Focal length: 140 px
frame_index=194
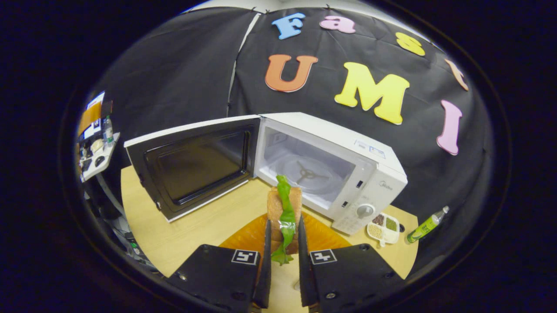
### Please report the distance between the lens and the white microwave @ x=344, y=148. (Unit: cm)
29 centimetres.

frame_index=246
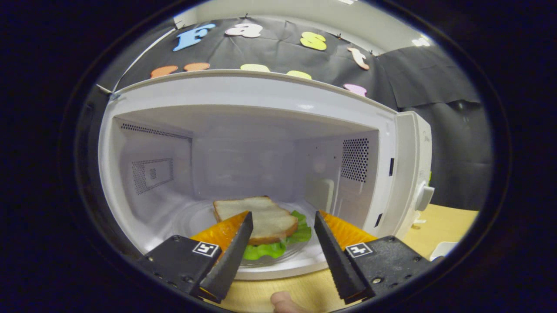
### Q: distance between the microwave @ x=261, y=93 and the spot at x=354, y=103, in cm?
9 centimetres.

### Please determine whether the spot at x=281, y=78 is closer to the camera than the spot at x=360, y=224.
Yep.

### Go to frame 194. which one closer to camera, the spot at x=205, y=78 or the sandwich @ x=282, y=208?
The sandwich @ x=282, y=208.

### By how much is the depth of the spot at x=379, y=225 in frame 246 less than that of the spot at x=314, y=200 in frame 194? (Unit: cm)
27 centimetres.

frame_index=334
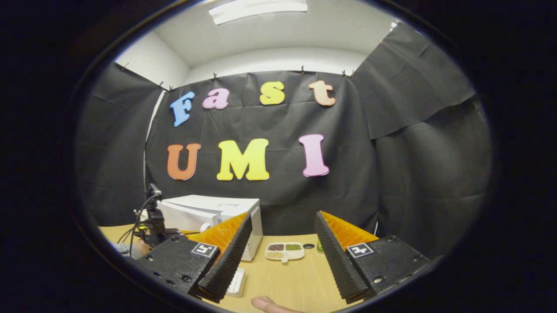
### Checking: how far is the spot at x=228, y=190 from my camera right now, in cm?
84 centimetres.

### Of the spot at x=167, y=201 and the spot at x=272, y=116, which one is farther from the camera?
The spot at x=272, y=116.

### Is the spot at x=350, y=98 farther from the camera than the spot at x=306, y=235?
Yep.

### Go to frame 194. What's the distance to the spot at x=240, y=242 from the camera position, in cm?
8 centimetres.

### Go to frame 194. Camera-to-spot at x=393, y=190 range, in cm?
21 centimetres.

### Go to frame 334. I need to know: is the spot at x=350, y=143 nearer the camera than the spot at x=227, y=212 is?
Nope.

